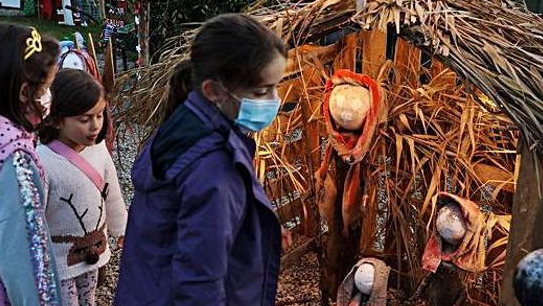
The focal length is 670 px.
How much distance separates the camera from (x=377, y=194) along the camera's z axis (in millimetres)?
3298

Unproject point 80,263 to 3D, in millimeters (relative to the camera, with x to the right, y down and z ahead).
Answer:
(-705, 407, 2499)

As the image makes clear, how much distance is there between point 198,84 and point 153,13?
5.27 m

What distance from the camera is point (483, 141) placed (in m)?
3.03

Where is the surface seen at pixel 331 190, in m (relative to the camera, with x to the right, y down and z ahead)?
(0.27, 0.17, 3.04)

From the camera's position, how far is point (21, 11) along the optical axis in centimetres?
1162

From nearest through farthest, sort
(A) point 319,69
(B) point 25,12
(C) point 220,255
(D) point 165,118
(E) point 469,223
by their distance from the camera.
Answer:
1. (C) point 220,255
2. (D) point 165,118
3. (E) point 469,223
4. (A) point 319,69
5. (B) point 25,12

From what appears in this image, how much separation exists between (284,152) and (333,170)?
45 cm

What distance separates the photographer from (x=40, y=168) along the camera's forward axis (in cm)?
194

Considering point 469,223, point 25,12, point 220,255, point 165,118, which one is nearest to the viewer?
point 220,255

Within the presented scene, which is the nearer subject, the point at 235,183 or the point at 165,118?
the point at 235,183

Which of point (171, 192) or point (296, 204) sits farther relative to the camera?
point (296, 204)

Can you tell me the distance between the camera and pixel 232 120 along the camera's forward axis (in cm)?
176

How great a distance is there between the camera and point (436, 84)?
125 inches

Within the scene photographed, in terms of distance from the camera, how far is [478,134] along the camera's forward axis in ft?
9.89

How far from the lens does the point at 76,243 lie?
2465mm

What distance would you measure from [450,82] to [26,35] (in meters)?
2.00

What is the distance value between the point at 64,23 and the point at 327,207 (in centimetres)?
894

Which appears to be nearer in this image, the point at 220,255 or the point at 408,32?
the point at 220,255

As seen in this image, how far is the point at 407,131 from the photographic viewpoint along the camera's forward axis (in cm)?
309

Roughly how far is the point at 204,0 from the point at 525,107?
5.00 metres

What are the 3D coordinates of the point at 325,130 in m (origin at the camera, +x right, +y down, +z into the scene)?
(0.27, -0.11, 3.39)

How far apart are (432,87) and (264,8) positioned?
87cm
